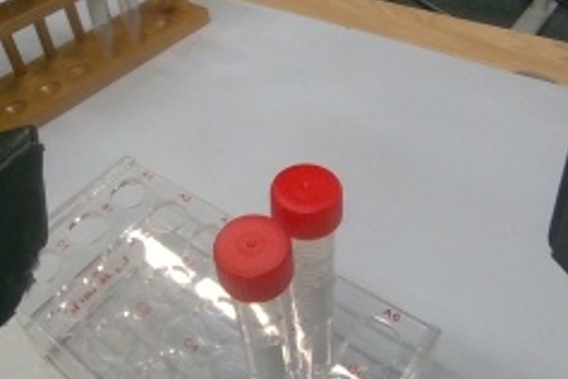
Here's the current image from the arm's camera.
1. Compare the depth of the red cap seen at (252, 255) and the wooden rack seen at (22, 99); which is closer to the camera?
red cap
2. What's the minimum gripper opening that fits around the red cap seen at (252, 255) (inches)? Just the number.
0.7
